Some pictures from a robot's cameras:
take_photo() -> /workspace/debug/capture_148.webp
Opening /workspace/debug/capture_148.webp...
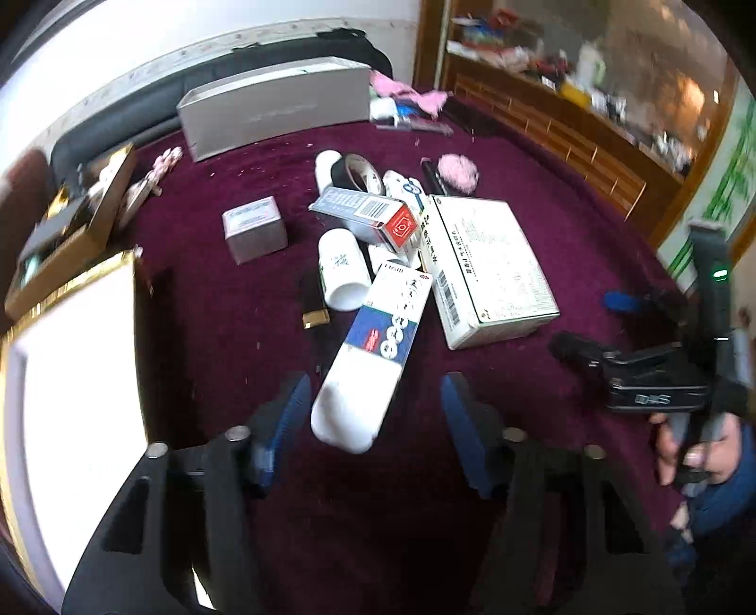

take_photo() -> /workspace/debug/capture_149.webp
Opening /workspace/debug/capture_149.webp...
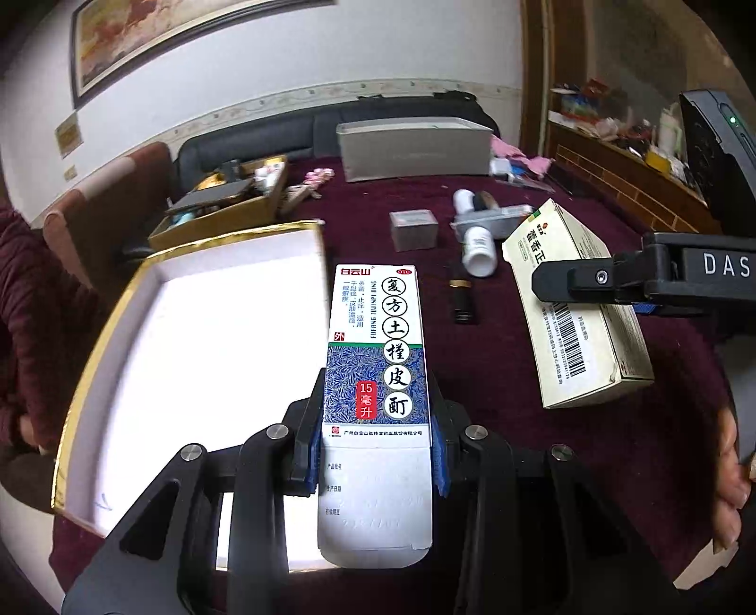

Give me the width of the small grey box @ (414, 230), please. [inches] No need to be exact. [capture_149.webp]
2 inches
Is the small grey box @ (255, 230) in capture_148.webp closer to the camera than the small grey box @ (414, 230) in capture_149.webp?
yes
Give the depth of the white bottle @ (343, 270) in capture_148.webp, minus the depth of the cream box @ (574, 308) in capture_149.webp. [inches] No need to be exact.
3 inches
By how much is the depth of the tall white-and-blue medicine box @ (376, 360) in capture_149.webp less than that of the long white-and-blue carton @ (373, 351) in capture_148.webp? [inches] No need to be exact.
2 inches
